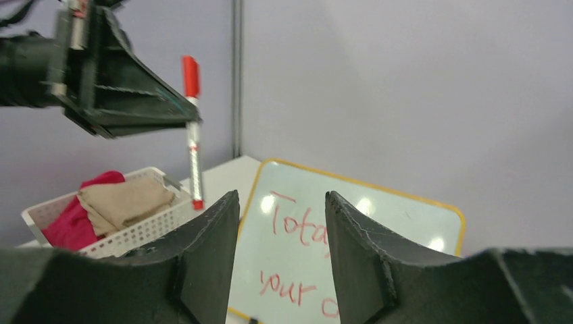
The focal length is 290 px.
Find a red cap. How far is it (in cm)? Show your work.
Pixel: (190, 64)
Edges: (190, 56), (192, 97)
Apparent span = √((192 - 190)² + (97 - 56)²) = 41 px
Actual span ≈ 3.7 cm
Depth = focal length · actual span / apparent span = 290 · 3.7 / 41 = 26.2 cm
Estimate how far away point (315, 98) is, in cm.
84.9
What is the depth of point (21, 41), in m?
0.222
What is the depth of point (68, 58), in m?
0.220
